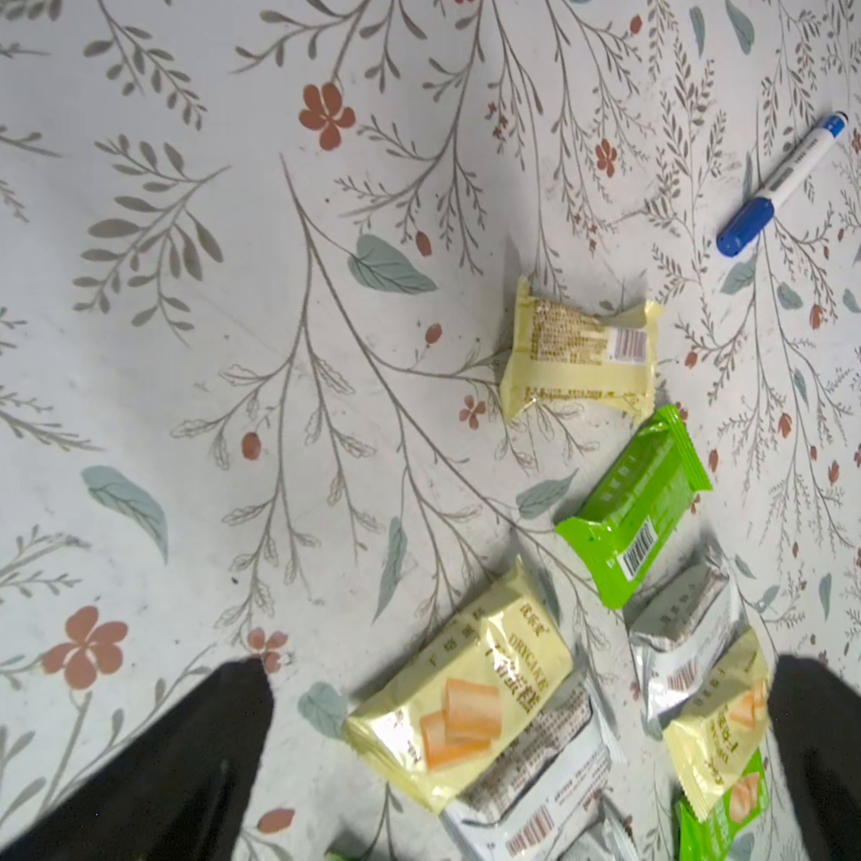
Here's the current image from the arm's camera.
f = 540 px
Question: Which way should I push the larger yellow packet at 452,710 to get it closer to the green packet at 632,511: left or right, from the camera's view?
Answer: Right

Question: Would lifting the pale yellow packet at 579,356 straight up in the picture leave it on the right side of the image?
Answer: Yes

Question: With columns numbered from the right edge, is the column shift that would bring the white packet at 690,620 to the centre negative or positive?
Answer: Positive

Question: Exchanging the larger yellow packet at 452,710 with the green packet at 632,511, does the green packet at 632,511 travel toward the image's left or right side?
Answer: Left

Question: If the camera pans right, will the white packet at 690,620 drift toward the middle of the frame?
Answer: Yes

